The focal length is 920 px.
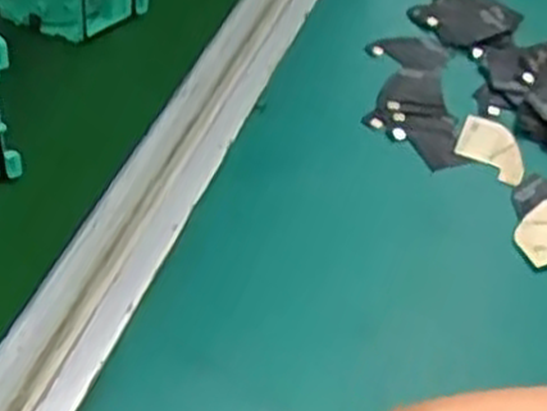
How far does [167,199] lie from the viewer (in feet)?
1.276

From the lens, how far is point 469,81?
0.461 m

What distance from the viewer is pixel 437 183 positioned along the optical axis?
1.359 ft

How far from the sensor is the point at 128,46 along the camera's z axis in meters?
0.483

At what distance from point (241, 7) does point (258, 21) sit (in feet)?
0.064

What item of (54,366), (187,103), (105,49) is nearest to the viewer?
(54,366)

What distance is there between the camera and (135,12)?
0.480m

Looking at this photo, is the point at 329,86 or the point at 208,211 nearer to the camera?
the point at 208,211

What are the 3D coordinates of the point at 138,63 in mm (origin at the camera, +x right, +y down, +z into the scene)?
(-71, -75, 480)

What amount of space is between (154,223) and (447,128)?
149mm

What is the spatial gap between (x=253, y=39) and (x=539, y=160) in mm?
151

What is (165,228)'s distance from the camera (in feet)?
1.239

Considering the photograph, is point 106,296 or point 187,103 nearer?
point 106,296

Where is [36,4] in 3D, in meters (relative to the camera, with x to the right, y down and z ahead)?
(-0.119, -0.101, 0.459)

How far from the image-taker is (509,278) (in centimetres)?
38.4

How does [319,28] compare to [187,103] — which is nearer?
[187,103]

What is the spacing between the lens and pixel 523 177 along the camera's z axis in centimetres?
41.8

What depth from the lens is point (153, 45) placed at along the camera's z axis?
19.27 inches

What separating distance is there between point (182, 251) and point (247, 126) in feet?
0.266

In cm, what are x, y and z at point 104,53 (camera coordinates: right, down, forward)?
(-8.8, -7.9, 47.6)

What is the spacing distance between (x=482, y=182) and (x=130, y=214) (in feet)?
0.518

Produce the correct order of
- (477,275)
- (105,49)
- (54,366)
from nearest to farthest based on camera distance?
(54,366) < (477,275) < (105,49)

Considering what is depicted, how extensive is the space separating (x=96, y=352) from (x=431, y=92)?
214 mm
